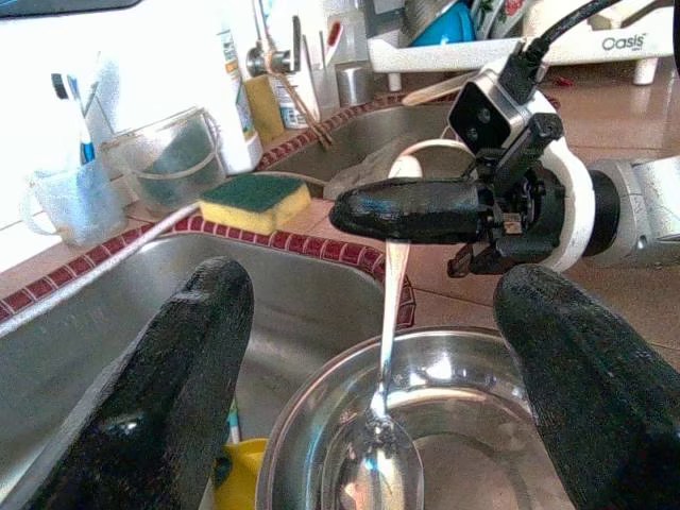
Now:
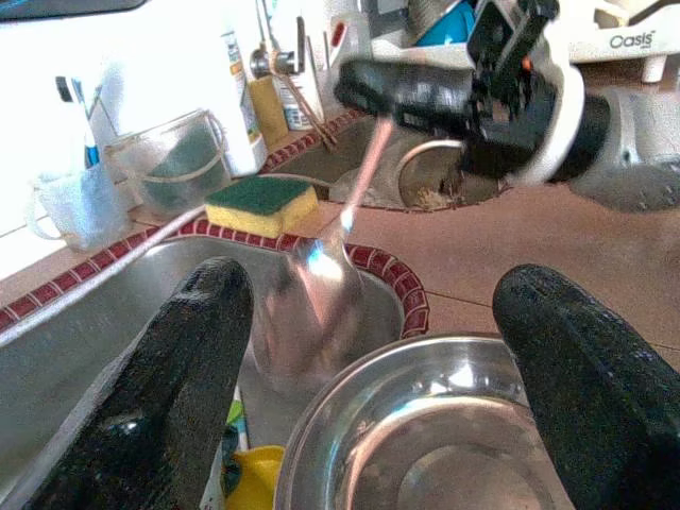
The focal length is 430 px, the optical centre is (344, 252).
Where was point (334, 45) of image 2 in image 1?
[330, 44]
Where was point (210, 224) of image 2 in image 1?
[205, 221]
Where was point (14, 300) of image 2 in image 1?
[9, 294]
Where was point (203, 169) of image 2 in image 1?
[198, 166]
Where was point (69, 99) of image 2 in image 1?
[65, 96]
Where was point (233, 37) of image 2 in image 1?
[229, 36]
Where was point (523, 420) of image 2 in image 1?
[500, 411]
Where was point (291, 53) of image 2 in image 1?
[287, 52]
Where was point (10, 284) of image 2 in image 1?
[5, 278]
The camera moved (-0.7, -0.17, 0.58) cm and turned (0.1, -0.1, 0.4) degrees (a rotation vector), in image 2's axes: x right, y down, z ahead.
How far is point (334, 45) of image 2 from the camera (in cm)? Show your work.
Same point in image 1: (330, 44)
Lens distortion: small
Corrected for the turn = (330, 44) rotated by (-0.1, 0.1, -0.4) degrees = (329, 45)
Parallax in x = 329 − 334 = -5 px, too small to triangulate
Depth ≈ 71.8 cm
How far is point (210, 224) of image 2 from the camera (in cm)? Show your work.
Same point in image 1: (205, 221)
Lens distortion: small
Corrected for the turn = (205, 221) rotated by (-0.1, 0.1, -0.4) degrees = (206, 223)
Parallax in x = 206 − 210 = -4 px, too small to triangulate
Depth ≈ 44.4 cm
